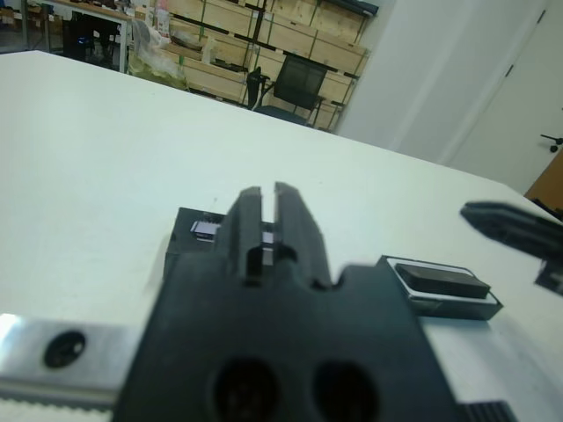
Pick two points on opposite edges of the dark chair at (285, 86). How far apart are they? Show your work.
Physical size ≈ 69.9 cm
Endpoints: (248, 76), (318, 96)
Size in the image = √((318 - 248)² + (96 - 76)²) = 73 px
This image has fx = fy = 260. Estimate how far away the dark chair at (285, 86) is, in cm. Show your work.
Distance from the camera = focal length × physical size / size in the image = 260 × 69.9 / 73 = 249.0 cm
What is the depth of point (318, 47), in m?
2.688
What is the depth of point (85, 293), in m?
0.160
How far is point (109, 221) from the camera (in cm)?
21.5
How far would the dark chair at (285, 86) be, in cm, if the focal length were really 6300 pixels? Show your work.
Distance from the camera = focal length × physical size / size in the image = 6300 × 69.9 / 73 = 6032.5 cm
